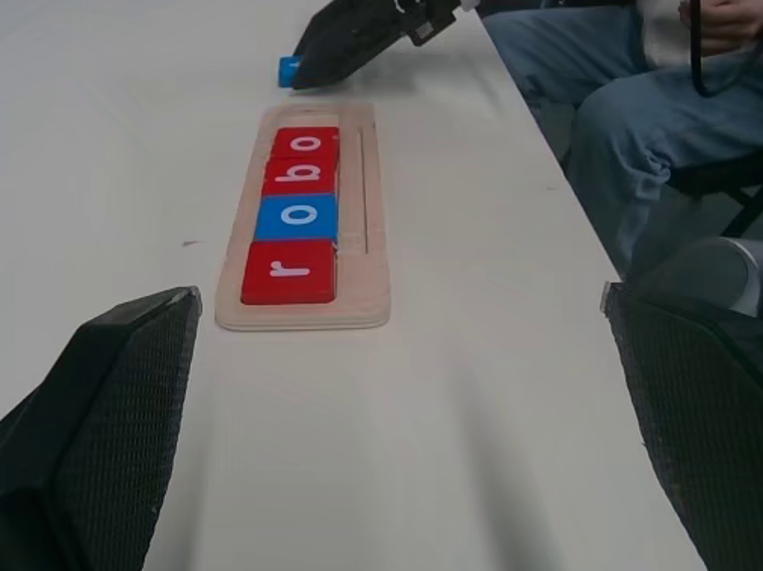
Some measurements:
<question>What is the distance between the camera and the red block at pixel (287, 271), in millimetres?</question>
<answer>About 220 millimetres from the camera.</answer>
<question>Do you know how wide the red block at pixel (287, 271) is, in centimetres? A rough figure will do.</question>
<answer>Looks like 3 centimetres.</answer>
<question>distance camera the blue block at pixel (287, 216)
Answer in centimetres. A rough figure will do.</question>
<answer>Its depth is about 25 centimetres.</answer>
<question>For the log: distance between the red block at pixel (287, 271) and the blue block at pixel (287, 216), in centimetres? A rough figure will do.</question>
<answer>Around 4 centimetres.</answer>
